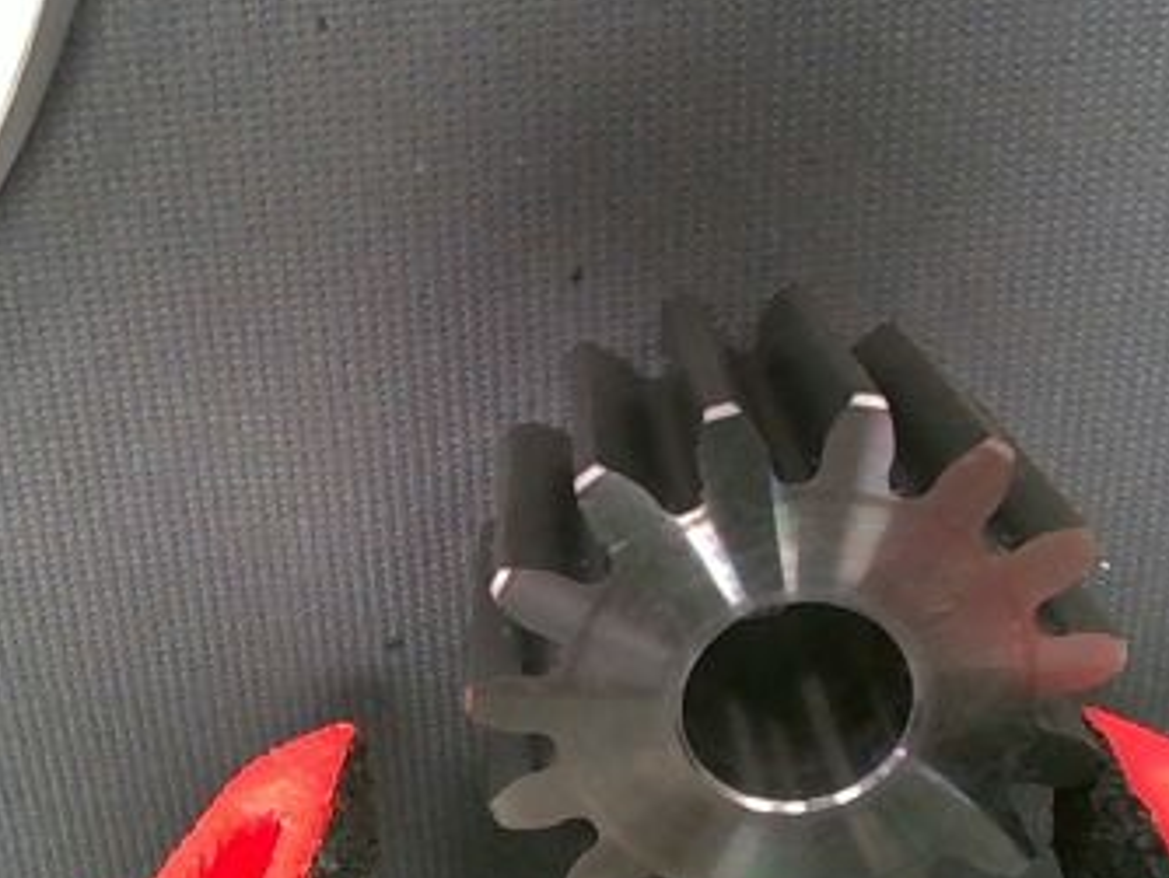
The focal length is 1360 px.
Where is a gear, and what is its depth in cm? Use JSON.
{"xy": [698, 690], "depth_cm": 8.9}
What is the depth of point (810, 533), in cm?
7.8
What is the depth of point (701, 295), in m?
0.101
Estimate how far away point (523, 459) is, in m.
0.098
